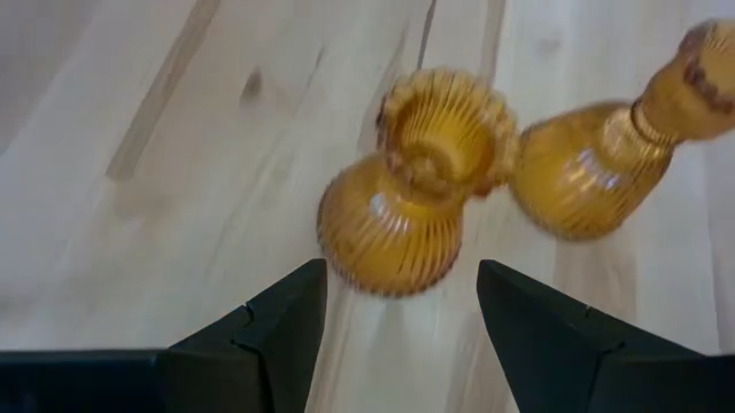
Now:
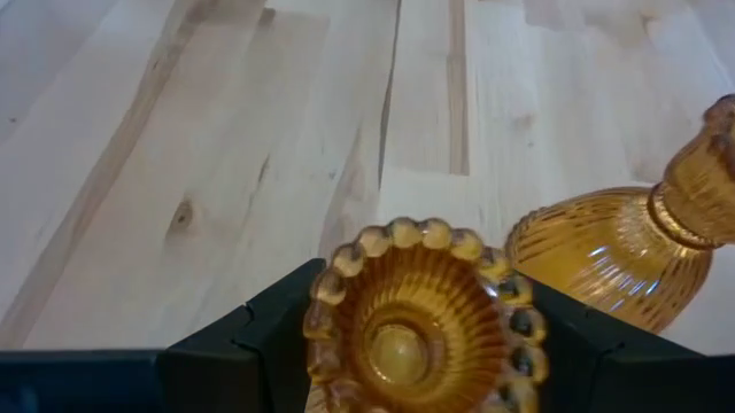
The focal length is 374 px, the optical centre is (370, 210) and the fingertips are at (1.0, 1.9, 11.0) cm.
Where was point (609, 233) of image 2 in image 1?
[596, 138]
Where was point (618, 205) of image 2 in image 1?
[606, 116]
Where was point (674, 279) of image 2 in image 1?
[641, 176]
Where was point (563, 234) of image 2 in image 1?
[559, 139]
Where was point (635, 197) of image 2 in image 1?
[621, 109]
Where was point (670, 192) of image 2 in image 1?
[649, 102]
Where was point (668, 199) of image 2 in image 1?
[646, 109]
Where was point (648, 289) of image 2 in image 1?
[619, 183]
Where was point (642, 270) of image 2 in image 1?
[617, 167]
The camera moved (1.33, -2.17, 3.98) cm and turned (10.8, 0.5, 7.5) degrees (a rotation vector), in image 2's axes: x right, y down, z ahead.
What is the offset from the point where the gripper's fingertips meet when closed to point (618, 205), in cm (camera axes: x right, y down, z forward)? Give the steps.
Same point in image 1: (606, 116)
Lens distortion: small
Corrected for the turn = (606, 116) rotated by (-10.8, -0.5, -7.5) degrees = (584, 160)
Shift in y = 160 - 205 = -45 px
Pixels from centre = 160 - 210 = -50 px
Depth = (focal length * move down - pixels from centre * move ahead) / shift = (374 * (-2.17) - (-50) * 3.98) / (-45) = (-811.58 - (-199)) / (-45) = -612.58 / (-45) = 13.6 cm
Right of the camera = (x - centre x) * depth / focal length = (618 - 370) * 13.6 / 374 = 9.0 cm
Down from the camera = (y - centre y) * depth / focal length = (205 - 210) * 13.6 / 374 = -0.2 cm
Offset = (right, down, depth) - fingertips = (9.0, -0.2, 13.6) - (1.0, 1.9, 11.0) = (8.0, -2.1, 2.6) cm
Between the fingers? no
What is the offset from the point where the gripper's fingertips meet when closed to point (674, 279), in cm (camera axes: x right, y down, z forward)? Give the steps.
Same point in image 1: (641, 176)
Lens distortion: small
Corrected for the turn = (641, 176) rotated by (-10.8, -0.5, -7.5) degrees = (632, 212)
Shift in y = 212 - 279 = -67 px
Pixels from centre = 212 - 210 = 2 px
Depth = (focal length * move down - pixels from centre * move ahead) / shift = (374 * (-2.17) - 2 * 3.98) / (-67) = (-811.58 - 7.96) / (-67) = -819.54 / (-67) = 12.2 cm
Right of the camera ~ 10.1 cm
Down from the camera ~ 2.3 cm
Offset = (right, down, depth) - fingertips = (10.1, 2.3, 12.2) - (1.0, 1.9, 11.0) = (9.1, 0.4, 1.2) cm
Between the fingers? no
